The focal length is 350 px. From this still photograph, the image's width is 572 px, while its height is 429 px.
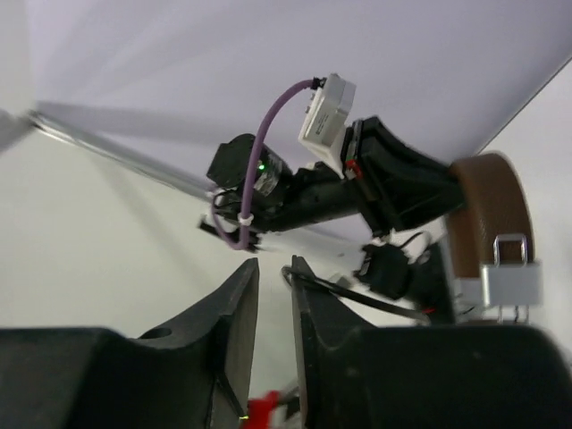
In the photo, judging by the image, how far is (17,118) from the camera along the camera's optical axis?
2.553 feet

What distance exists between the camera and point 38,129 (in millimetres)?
829

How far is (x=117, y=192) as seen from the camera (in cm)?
93.8

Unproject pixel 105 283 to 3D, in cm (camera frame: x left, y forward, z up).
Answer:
(59.8, 115.3, -21.9)

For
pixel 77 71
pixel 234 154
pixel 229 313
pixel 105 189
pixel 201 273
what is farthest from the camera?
pixel 201 273

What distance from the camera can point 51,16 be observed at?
637 mm

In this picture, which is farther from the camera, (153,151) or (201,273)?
(201,273)

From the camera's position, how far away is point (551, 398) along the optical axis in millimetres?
29

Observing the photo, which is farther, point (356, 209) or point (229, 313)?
point (356, 209)

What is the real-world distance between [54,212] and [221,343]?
3.681ft

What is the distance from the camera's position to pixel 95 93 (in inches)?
28.57

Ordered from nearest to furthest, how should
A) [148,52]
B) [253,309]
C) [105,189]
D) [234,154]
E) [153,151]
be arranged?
[253,309], [234,154], [148,52], [153,151], [105,189]

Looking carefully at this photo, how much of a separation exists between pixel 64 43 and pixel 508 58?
81.2cm

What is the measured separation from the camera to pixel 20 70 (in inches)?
27.74

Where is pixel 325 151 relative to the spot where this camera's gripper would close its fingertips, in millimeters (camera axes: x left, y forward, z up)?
(-37, 143, 73)

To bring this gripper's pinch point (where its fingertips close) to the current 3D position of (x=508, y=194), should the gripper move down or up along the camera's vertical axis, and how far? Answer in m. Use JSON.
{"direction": "up", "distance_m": 0.034}

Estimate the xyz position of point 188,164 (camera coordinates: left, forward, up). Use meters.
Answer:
(0.229, 0.812, 0.120)

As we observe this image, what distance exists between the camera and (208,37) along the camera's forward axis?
2.053 ft

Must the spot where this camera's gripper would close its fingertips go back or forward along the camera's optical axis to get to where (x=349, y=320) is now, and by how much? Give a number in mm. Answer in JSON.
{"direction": "back", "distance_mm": 71}

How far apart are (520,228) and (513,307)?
1.92 inches

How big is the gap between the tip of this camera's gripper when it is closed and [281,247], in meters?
0.46

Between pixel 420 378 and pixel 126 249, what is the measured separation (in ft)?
3.78

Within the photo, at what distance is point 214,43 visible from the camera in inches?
24.82

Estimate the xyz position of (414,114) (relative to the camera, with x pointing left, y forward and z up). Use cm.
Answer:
(-25.1, 69.8, 20.3)

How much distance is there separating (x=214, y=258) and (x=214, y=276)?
0.264 feet

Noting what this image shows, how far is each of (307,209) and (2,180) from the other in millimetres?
960
